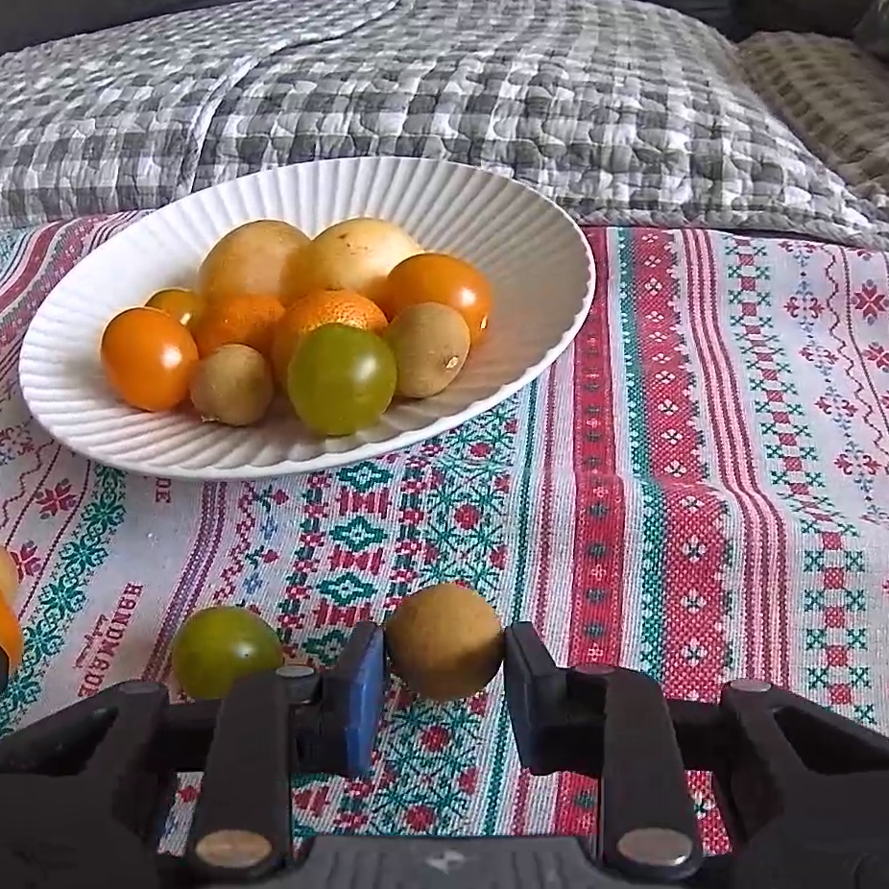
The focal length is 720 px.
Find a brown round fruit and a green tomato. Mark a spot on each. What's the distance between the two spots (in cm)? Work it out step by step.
Brown round fruit: pixel (444, 640), depth ≈ 13.6 cm
Green tomato: pixel (226, 650), depth ≈ 16.3 cm
Gap in the image plane ≈ 5.3 cm
Depth gap = 16.3 - 13.6 = 2.7 cm
Distance = √(gap in the image plane² + depth gap²) = √(5.3² + 2.7²) = 5.9 cm
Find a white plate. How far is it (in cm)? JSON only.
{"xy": [526, 274], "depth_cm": 25.4}
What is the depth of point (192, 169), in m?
0.364
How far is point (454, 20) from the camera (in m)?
0.561
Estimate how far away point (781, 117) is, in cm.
48.1
